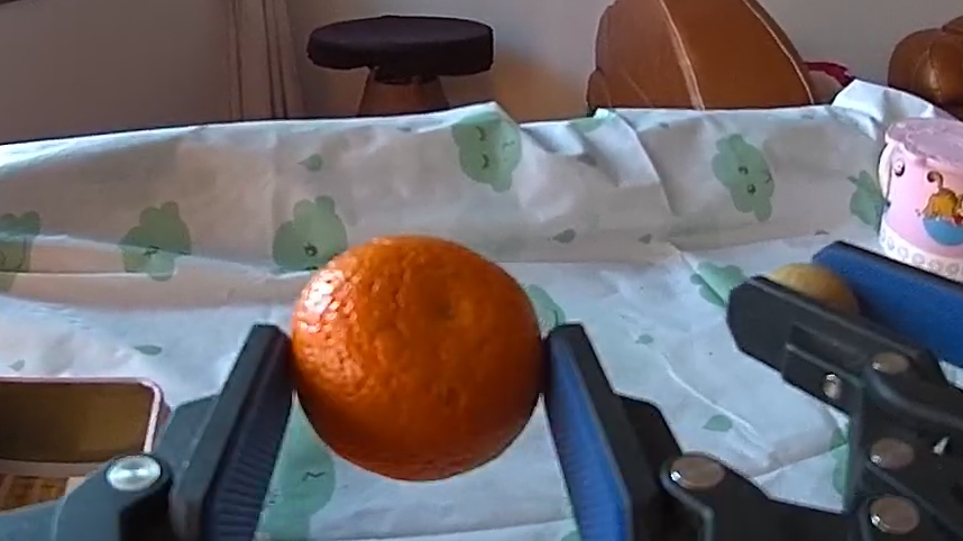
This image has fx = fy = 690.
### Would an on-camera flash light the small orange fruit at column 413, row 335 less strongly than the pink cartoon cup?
no

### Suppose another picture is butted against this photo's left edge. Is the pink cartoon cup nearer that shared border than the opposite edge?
no

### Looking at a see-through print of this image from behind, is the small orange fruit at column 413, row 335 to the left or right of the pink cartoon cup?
right

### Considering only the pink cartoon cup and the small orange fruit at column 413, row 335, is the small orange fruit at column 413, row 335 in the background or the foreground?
the foreground

